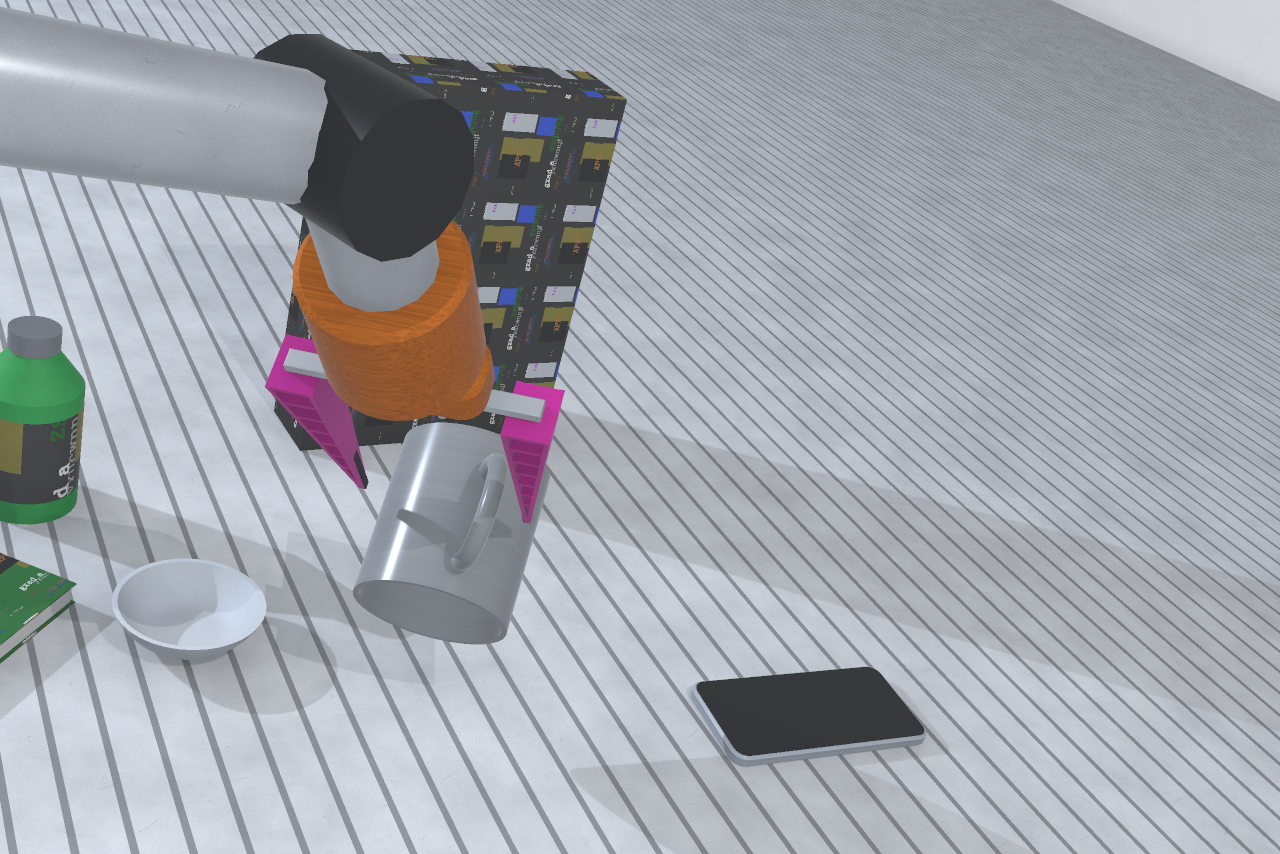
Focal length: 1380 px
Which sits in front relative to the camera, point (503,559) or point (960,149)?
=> Point (503,559).
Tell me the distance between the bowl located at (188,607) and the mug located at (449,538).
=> Approx. 8.1 in.
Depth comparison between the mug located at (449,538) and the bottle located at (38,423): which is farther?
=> The bottle.
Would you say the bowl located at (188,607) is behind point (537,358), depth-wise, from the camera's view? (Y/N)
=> N.
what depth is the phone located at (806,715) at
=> Approx. 34.4 in.
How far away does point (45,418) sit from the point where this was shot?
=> Approx. 32.5 in.
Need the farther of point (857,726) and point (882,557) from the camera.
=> Point (882,557).
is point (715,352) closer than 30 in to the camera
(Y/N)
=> N.
